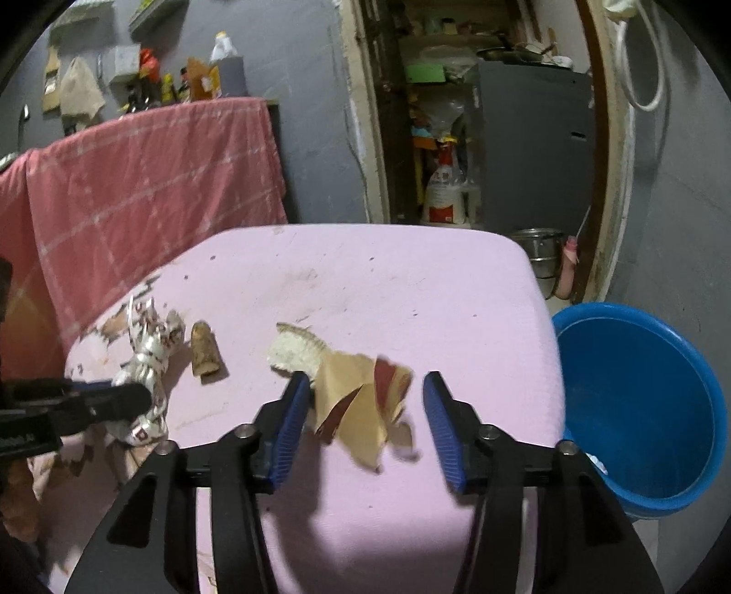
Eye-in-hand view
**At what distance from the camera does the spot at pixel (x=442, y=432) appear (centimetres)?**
8.3 cm.

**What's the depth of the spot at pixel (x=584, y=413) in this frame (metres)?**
0.303 m.

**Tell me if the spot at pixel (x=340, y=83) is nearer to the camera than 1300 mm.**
Yes.

